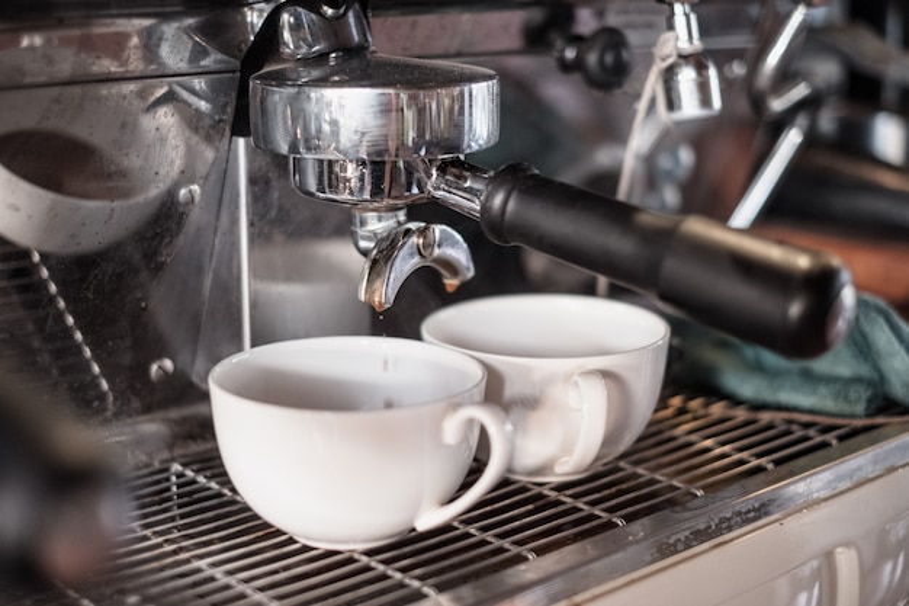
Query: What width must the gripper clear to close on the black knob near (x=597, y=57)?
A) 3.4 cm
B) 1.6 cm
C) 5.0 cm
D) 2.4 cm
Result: A
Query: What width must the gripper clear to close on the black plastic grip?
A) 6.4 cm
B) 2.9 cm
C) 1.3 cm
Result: B
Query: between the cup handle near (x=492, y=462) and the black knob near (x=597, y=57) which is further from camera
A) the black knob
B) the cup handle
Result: A
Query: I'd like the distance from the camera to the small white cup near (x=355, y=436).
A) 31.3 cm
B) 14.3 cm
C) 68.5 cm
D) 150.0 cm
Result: C
